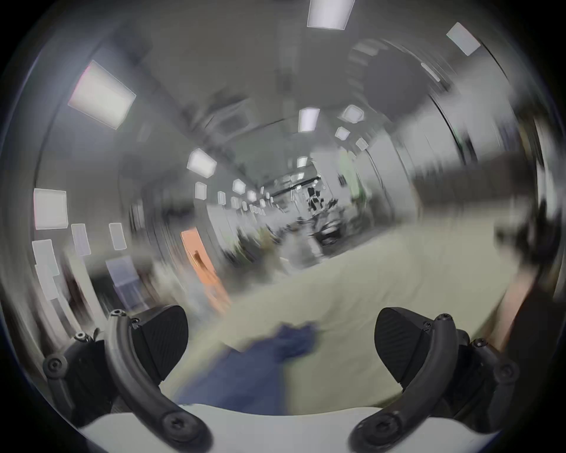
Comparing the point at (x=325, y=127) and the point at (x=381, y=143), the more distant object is the point at (x=325, y=127).
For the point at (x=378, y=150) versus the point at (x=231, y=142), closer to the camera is the point at (x=378, y=150).
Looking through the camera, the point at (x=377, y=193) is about 3.67 m away.
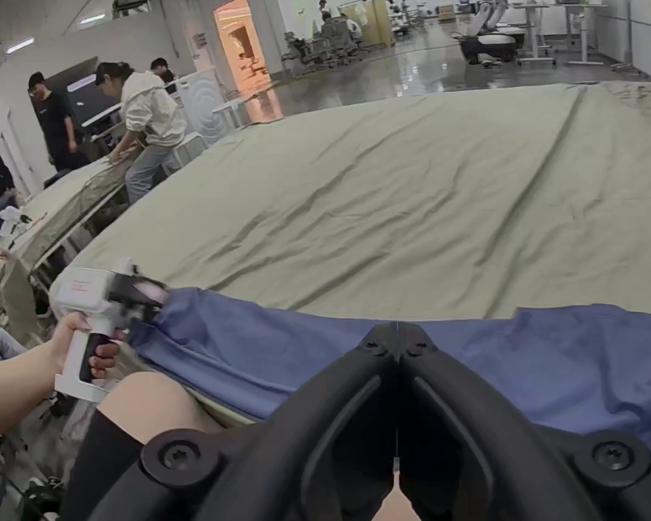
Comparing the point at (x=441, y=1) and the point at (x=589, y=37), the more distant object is the point at (x=441, y=1).
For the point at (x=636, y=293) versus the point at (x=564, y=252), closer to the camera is the point at (x=636, y=293).
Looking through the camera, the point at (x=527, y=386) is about 0.23 m away.
